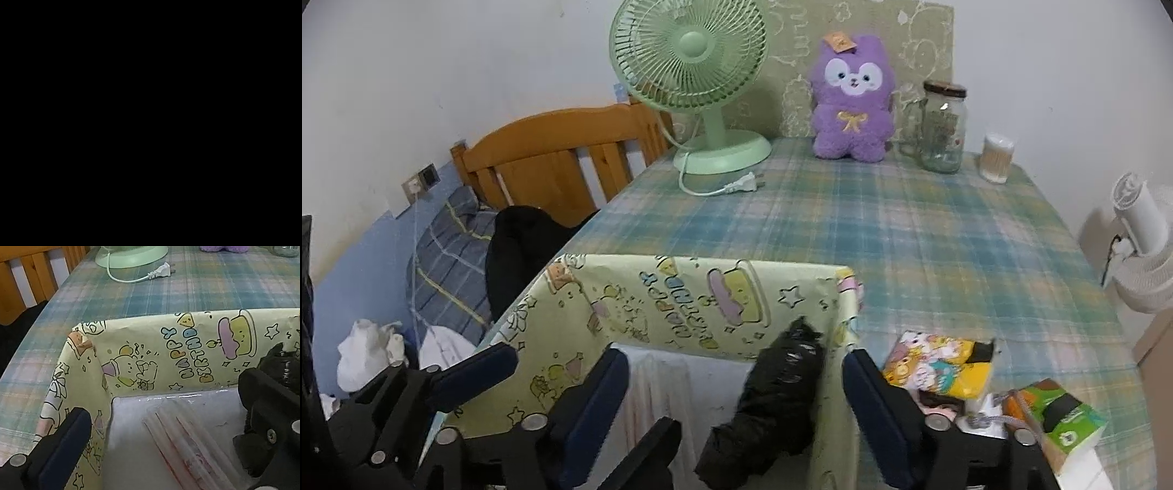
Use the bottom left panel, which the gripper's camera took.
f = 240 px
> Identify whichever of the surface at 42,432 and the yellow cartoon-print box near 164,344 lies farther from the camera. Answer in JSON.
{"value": "yellow cartoon-print box near 164,344"}
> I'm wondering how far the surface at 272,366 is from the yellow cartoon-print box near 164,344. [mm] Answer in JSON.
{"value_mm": 90}
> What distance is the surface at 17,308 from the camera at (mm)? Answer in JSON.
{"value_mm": 770}
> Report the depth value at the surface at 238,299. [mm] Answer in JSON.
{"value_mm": 354}
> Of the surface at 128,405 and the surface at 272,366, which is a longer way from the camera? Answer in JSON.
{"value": "surface at 128,405"}
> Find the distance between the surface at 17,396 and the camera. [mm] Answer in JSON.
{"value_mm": 270}
